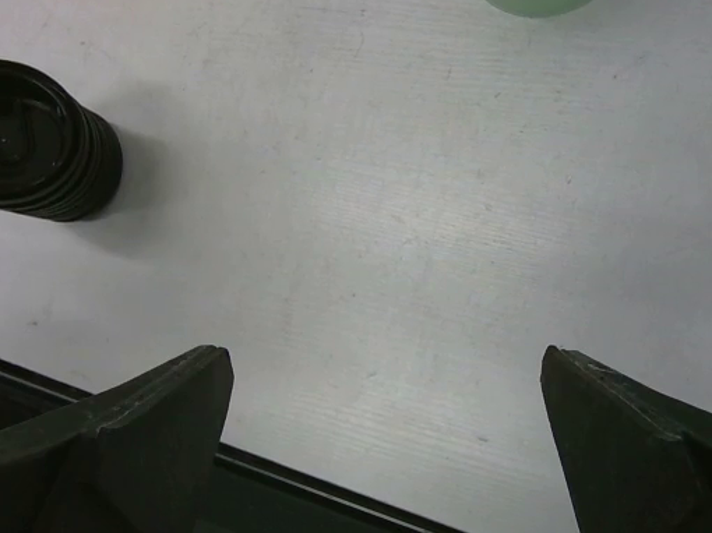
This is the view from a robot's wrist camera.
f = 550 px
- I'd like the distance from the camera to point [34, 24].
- 48.7 cm
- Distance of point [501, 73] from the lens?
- 34.5 cm
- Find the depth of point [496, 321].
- 33.0 cm
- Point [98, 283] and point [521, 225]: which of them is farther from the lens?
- Point [98, 283]
